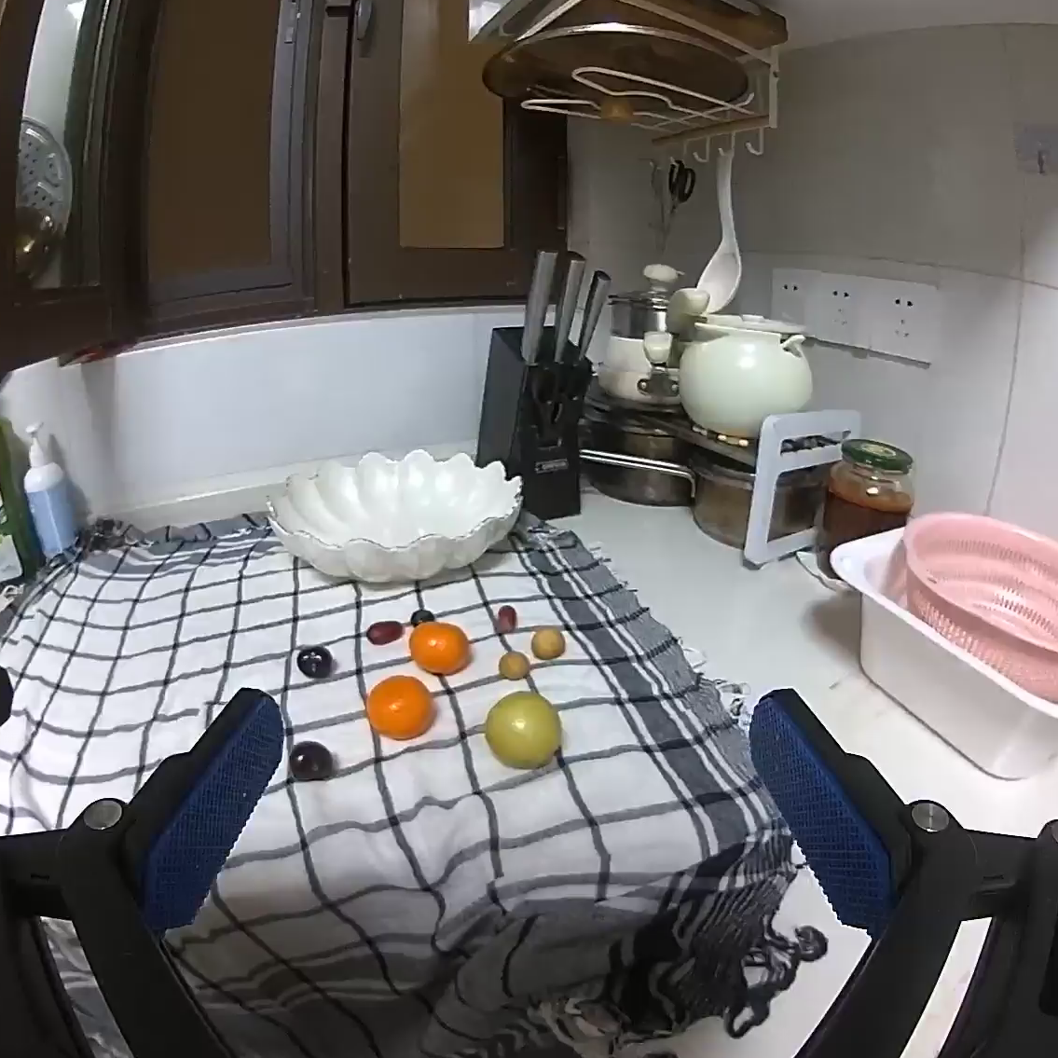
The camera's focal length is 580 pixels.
What distance separates the white scalloped bowl at column 417, row 516 from the yellow-green round fruit at column 520, row 723?
[A] 22 centimeters
[B] 7 centimeters
[C] 41 centimeters
[D] 12 centimeters
Answer: [C] 41 centimeters
would the yellow-green round fruit at column 520, row 723 be more than 2.3 centimeters across
[A] No
[B] Yes
Answer: [B] Yes
Which is the more distant of the yellow-green round fruit at column 520, row 723 and the white scalloped bowl at column 417, row 516?
[A] the white scalloped bowl
[B] the yellow-green round fruit
Answer: [A] the white scalloped bowl
